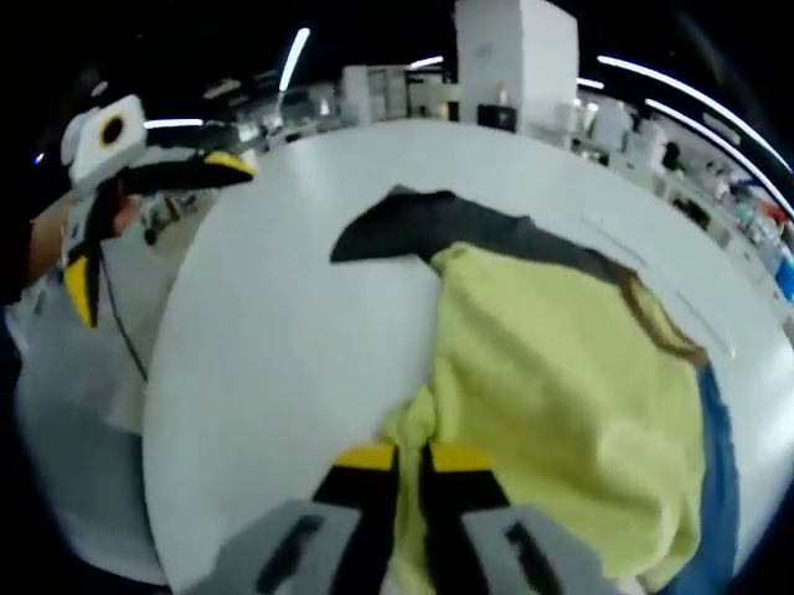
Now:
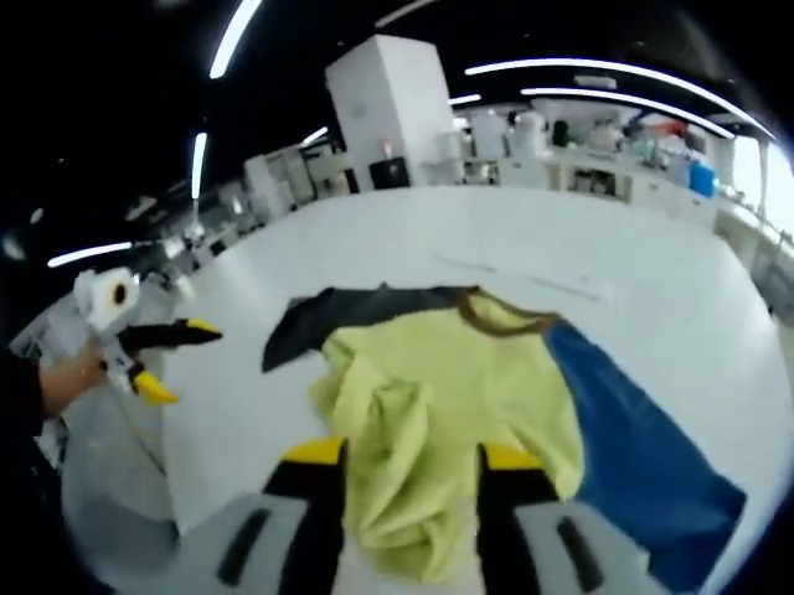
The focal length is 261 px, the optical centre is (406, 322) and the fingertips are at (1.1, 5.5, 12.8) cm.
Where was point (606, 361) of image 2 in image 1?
[728, 428]
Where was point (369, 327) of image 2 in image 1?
[507, 259]
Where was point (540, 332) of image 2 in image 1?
[693, 365]
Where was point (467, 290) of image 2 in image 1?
[626, 272]
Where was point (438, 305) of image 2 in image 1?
[597, 274]
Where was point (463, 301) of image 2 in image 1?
[624, 284]
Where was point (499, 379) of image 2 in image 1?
[659, 403]
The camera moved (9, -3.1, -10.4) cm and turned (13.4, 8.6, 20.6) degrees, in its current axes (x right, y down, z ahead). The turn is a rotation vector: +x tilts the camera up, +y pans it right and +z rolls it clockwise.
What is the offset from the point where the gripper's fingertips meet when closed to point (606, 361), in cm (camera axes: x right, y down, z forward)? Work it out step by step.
Match in image 1: (728, 428)
Lens distortion: too large to triangulate
Depth by eye ≈ 20.6 cm
Right of the camera ≈ 20.2 cm
Down from the camera ≈ 4.0 cm
Offset = (right, down, depth) - fingertips = (20.2, 4.0, 20.6) - (1.1, 5.5, 12.8) = (19.1, -1.5, 7.8) cm
Would the fingertips close on that exact spot? no
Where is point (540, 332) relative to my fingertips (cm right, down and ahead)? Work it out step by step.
Match in image 1: (693, 365)
Lens distortion: too large to triangulate
Depth by eye ≈ 25.8 cm
Right of the camera ≈ 14.6 cm
Down from the camera ≈ 1.2 cm
Offset = (right, down, depth) - fingertips = (14.6, 1.2, 25.8) - (1.1, 5.5, 12.8) = (13.5, -4.3, 13.0) cm
Would the fingertips close on that exact spot? no
